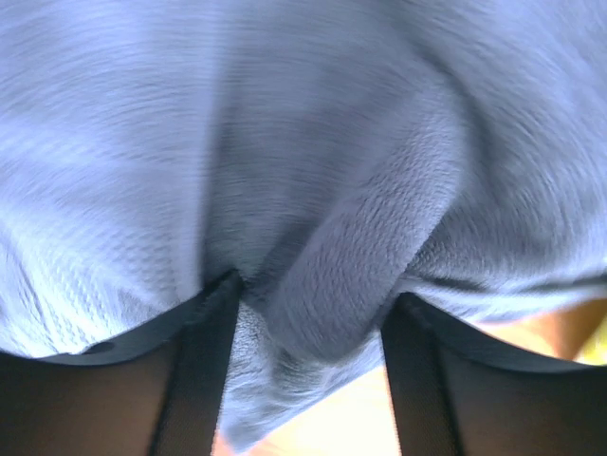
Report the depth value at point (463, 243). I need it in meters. 0.130 meters.
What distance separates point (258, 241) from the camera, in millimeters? 134 millimeters.
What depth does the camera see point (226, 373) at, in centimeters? 12.3 centimeters.
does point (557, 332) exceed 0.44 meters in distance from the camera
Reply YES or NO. NO.
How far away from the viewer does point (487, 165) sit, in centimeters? 12.3 centimeters.
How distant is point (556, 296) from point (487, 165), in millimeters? 74 millimeters.
